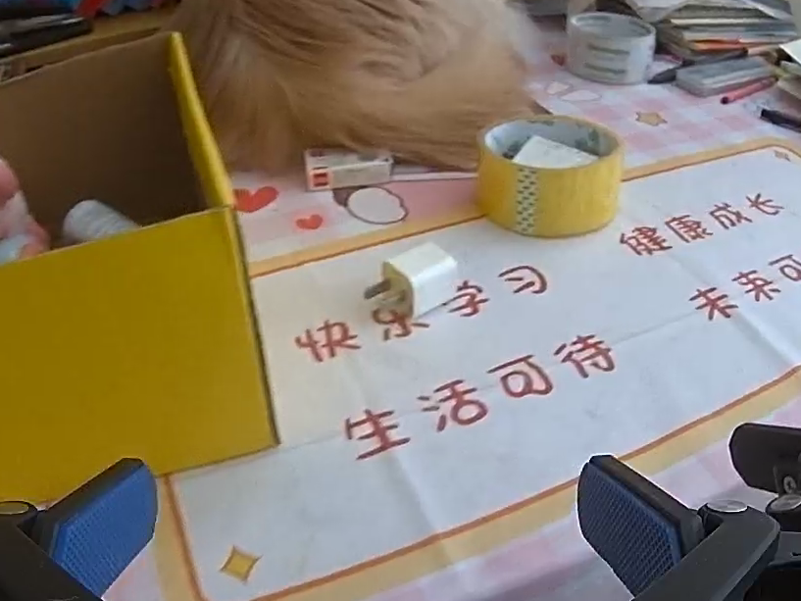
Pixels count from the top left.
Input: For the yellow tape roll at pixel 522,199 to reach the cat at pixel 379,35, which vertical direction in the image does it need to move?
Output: up
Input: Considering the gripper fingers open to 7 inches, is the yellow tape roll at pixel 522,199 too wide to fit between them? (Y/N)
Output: N
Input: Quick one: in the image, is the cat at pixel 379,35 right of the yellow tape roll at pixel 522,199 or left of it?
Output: left
